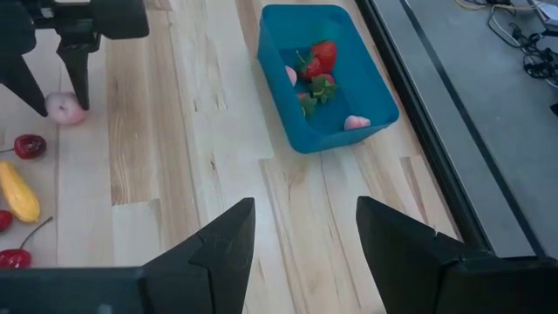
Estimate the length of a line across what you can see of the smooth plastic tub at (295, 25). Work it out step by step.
Real size ≈ 13.4 cm
Opposite edges: (270, 89), (368, 52)
Apparent size = sqrt((368 - 270)^2 + (89 - 52)^2) = 105 px
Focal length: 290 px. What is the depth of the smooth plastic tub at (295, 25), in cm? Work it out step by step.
Depth = focal length * real size / apparent size = 290 * 13.4 / 105 = 37.0 cm
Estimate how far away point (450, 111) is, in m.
1.74
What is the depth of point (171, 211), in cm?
28.4
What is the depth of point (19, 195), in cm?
24.0
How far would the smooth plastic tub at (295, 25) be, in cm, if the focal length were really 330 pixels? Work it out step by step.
Depth = focal length * real size / apparent size = 330 * 13.4 / 105 = 42.1 cm
